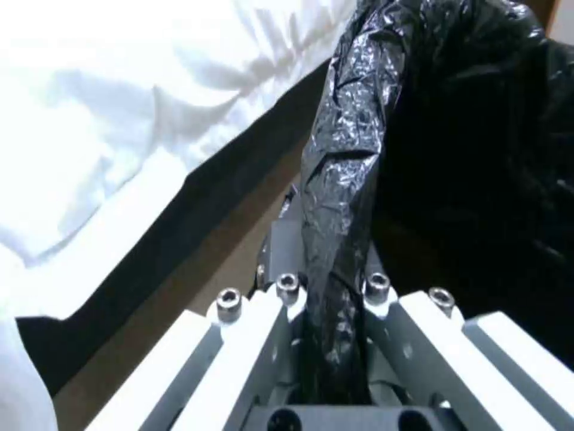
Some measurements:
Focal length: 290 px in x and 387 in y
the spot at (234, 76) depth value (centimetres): 34.6
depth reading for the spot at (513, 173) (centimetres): 18.1
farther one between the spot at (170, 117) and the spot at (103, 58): spot at (170, 117)
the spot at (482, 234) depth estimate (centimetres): 20.4
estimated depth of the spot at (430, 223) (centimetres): 21.7
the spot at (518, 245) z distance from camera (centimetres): 19.4
